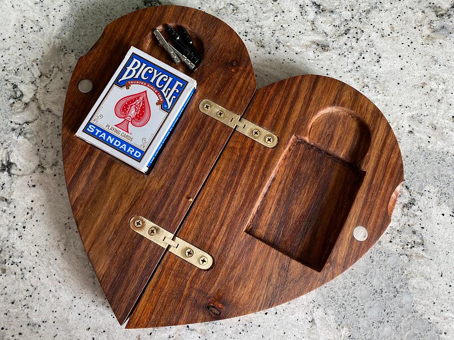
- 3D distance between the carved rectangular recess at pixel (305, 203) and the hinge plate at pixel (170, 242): 122 millimetres
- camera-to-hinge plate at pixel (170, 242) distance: 510 millimetres
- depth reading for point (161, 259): 509 millimetres
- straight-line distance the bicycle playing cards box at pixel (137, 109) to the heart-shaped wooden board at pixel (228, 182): 100 millimetres
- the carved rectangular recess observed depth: 529 millimetres
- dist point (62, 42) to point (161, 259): 237 millimetres
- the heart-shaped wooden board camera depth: 522 millimetres
